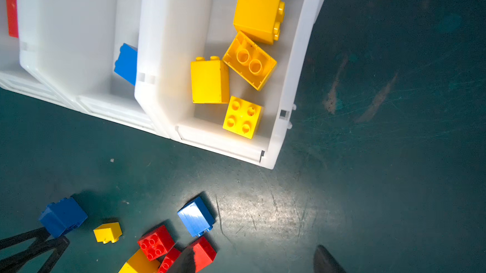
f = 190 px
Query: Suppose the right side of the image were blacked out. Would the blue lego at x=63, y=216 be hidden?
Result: no
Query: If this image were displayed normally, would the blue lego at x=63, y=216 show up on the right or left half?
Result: left
